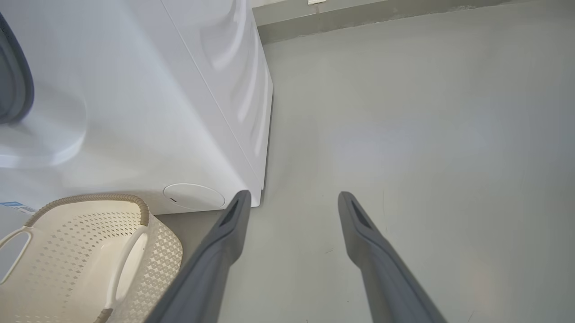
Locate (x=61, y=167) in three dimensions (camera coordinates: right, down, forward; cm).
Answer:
(-35.8, 1.1, 33.4)

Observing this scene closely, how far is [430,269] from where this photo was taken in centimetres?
32.7

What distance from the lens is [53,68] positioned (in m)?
0.212

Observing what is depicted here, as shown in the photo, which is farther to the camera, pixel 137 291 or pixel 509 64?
pixel 509 64

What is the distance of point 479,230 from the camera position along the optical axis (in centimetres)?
34.4

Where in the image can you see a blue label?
(13, 204)

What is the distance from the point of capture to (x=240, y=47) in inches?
17.11

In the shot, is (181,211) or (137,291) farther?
(181,211)

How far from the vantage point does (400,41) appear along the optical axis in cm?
74.7

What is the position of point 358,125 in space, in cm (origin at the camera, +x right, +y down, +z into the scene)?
(17.7, -8.8, 54.7)

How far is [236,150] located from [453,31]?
848 millimetres

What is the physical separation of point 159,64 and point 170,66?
1.7 centimetres

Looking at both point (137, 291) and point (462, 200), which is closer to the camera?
point (137, 291)

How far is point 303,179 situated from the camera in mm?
481

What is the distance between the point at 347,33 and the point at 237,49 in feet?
2.061

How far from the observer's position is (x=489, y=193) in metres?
0.375

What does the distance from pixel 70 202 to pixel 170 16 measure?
16.42 inches

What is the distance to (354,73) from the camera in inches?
27.24
